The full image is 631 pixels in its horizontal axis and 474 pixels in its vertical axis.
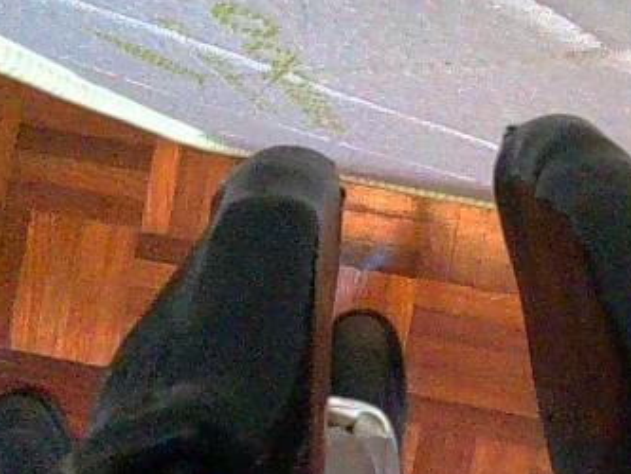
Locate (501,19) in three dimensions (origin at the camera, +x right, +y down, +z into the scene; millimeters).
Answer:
(39, -46, 156)

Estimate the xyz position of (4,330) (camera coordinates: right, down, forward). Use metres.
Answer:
(-0.274, 0.083, 0.728)

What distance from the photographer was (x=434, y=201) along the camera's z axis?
0.67 meters

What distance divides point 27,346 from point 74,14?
539 mm

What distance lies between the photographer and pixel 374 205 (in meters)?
0.68

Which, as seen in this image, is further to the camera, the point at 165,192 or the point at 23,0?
the point at 165,192

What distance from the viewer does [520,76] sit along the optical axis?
0.20m

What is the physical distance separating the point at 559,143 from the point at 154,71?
236 mm

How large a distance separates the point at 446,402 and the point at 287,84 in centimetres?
45.6

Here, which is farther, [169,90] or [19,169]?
[19,169]

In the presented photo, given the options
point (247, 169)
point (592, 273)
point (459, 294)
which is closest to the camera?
point (592, 273)

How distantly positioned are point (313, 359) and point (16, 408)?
70.9 centimetres

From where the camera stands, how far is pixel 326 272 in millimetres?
79

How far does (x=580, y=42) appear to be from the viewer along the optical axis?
157 mm

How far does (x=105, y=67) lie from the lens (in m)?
0.33

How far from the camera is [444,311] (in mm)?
668

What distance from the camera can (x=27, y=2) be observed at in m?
0.24

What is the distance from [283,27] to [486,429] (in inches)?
21.23

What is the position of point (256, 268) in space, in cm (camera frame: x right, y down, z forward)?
(-0.5, 0.3, 7.0)

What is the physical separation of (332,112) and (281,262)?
25.5 centimetres

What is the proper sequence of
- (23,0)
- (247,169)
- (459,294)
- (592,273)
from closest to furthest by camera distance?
(592,273) < (247,169) < (23,0) < (459,294)

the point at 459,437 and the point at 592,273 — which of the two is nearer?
the point at 592,273

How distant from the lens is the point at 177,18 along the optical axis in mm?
220
